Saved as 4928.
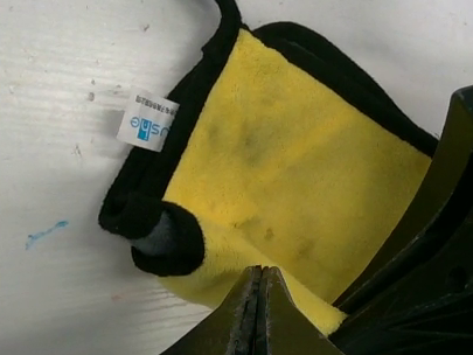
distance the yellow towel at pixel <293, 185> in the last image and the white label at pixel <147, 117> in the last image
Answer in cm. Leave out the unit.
7.3
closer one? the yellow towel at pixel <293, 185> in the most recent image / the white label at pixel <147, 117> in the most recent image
white label
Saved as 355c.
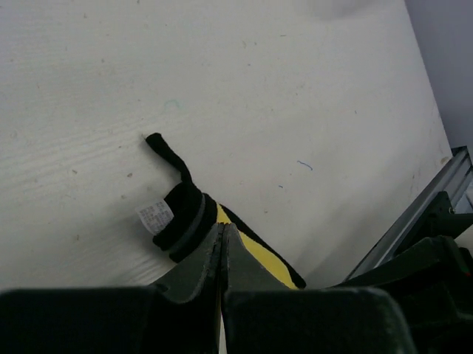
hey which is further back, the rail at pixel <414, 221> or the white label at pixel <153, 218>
rail
